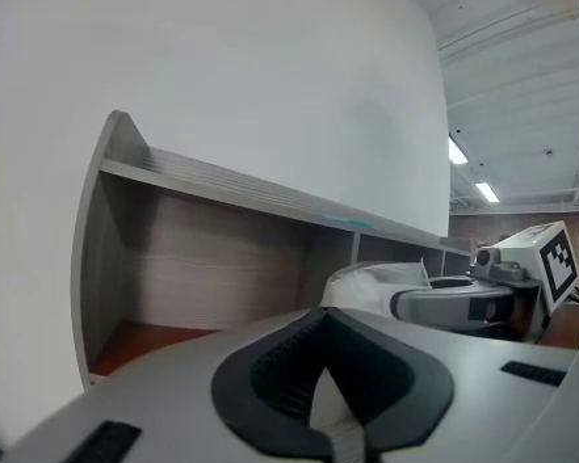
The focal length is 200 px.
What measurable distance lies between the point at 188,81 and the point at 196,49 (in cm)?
8.0

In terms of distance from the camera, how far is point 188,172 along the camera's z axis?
0.29 meters

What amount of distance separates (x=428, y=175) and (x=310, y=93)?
1.711 ft

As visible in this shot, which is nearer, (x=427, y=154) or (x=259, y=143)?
(x=259, y=143)

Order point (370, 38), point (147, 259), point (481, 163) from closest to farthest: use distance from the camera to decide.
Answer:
point (147, 259), point (370, 38), point (481, 163)

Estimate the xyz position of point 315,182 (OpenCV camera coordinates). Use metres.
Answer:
(0.053, -0.101, 0.397)

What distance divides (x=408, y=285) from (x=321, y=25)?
65.0cm

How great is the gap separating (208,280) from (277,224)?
0.502 feet

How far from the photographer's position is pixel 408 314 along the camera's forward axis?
140 mm

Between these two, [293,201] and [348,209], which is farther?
[348,209]

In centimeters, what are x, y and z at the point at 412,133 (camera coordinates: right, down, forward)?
(41.8, -33.3, 54.3)

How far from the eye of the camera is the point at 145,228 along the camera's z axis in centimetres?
27.6

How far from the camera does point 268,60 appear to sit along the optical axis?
0.33 metres

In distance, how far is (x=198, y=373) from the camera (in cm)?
5.9

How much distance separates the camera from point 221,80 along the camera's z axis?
0.30 meters

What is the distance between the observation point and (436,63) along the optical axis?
661 millimetres

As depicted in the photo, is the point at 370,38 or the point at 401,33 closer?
the point at 370,38

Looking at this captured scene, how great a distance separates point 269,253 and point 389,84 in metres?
0.64

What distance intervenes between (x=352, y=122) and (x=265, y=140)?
239 mm

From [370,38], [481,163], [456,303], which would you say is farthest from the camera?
[481,163]

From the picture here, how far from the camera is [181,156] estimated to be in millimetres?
284

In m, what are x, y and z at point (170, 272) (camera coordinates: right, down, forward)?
(-0.189, 0.067, 0.298)

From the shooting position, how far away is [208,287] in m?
0.32
